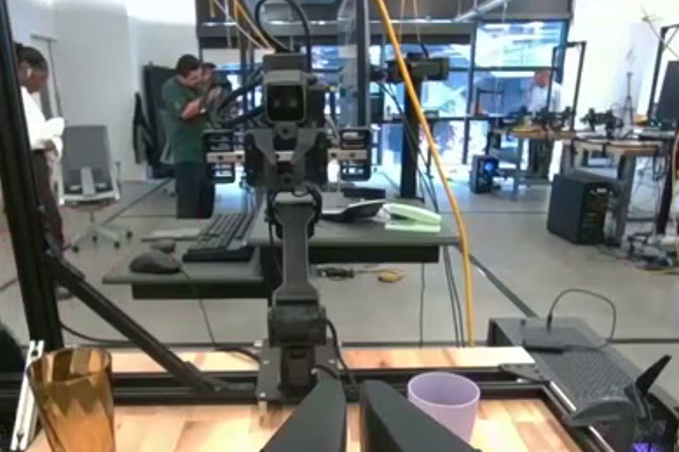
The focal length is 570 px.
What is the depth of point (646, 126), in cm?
464.4
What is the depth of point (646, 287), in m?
3.953
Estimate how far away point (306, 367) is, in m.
0.831
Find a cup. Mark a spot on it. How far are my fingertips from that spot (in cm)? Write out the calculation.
Where the fingertips would meet: pixel (359, 404), depth ≈ 10.9 cm
Cup: pixel (70, 372), depth ≈ 64.4 cm
Forward = object depth − fingertip depth = 64.4 − 10.9 = 53.5 cm
Right of the fingertips ≈ -27.6 cm
Down from the fingertips ≈ 5.6 cm
Straight-line distance = √(forward² + right² + down²) = √(53.5² + (-27.6)² + 5.6²) = 60.5 cm
